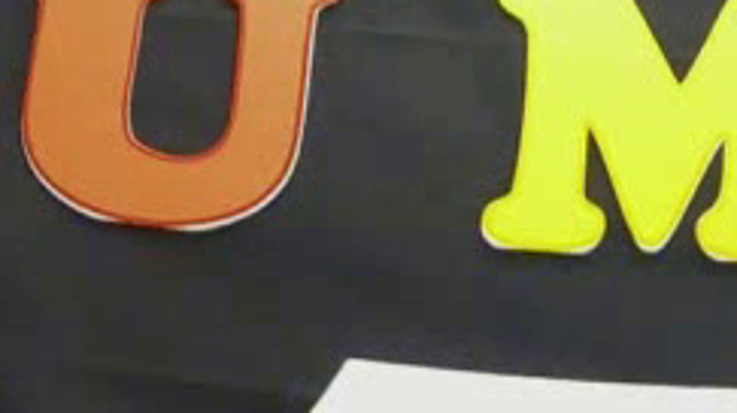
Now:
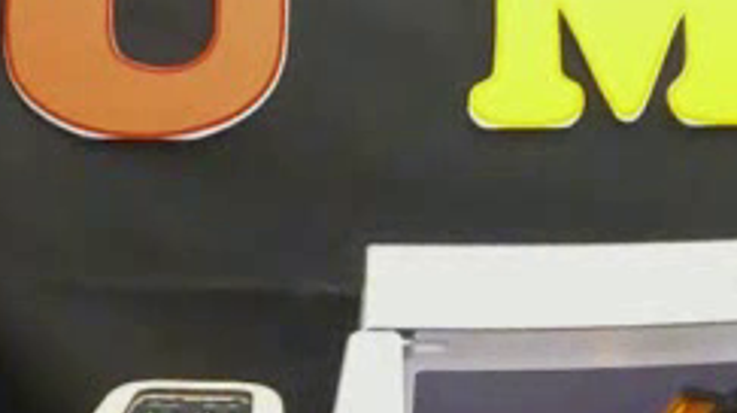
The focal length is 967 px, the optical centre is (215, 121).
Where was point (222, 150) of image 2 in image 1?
[226, 245]
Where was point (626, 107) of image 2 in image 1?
[649, 236]
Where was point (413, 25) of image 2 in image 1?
[435, 133]
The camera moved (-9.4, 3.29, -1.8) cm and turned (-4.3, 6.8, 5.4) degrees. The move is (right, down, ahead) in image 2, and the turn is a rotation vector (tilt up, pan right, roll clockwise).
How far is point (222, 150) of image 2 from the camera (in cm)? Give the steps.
Same point in image 1: (226, 245)
Lens distortion: too large to triangulate
Depth by eye ≈ 88.5 cm
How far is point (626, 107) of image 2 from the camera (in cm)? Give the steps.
Same point in image 1: (649, 236)
Lens distortion: too large to triangulate
Depth by eye ≈ 85.2 cm
